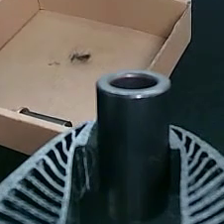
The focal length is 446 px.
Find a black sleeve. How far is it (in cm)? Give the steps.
Location: (131, 143)
Edge pixels: (133, 70), (133, 220)
Size in pixels = 220 - 70 = 150 px
Physical size ~ 4.1 cm
Distance = focal length * physical size / size in pixels = 446 * 4.1 / 150 = 12.2 cm
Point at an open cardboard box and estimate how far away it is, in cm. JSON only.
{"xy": [55, 61], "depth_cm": 37.5}
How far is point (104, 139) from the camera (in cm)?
11.8
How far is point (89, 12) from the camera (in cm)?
40.6
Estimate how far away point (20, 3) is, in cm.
39.9
